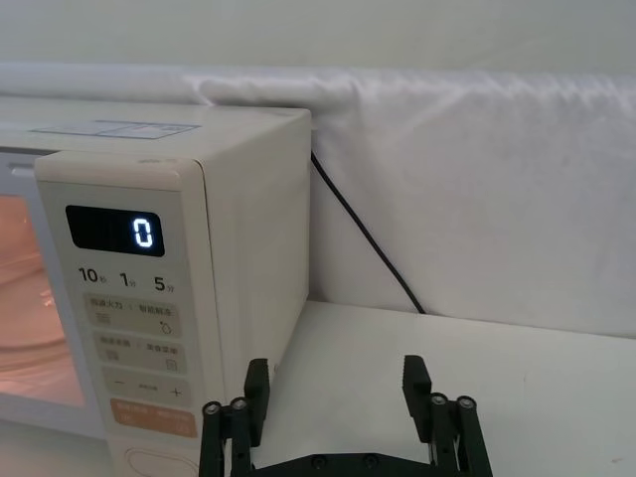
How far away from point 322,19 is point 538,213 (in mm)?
362

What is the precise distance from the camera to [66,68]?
48.1 cm

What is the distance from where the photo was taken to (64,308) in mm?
227

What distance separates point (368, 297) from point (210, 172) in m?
0.370

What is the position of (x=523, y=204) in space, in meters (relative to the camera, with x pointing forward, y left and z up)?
(0.435, -0.226, 0.045)

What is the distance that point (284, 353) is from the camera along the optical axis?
440mm

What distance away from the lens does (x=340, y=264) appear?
1.707ft

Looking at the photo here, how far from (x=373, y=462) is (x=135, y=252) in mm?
151

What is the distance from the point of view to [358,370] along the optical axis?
0.425 m

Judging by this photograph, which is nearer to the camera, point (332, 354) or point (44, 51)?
point (332, 354)

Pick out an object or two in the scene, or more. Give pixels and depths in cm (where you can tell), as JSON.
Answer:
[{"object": "button", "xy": [159, 463], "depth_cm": 26.8}, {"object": "black cable", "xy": [365, 232]}]

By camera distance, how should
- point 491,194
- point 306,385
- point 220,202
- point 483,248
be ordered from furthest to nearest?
point 483,248
point 491,194
point 306,385
point 220,202

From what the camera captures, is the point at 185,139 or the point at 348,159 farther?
the point at 348,159

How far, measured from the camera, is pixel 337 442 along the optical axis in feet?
1.121

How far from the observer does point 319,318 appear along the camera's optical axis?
0.513m

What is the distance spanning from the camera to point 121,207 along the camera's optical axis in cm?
19.1

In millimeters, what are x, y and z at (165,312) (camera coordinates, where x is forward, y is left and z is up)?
(213, 85, -37)

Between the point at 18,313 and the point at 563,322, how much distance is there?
2.062 feet
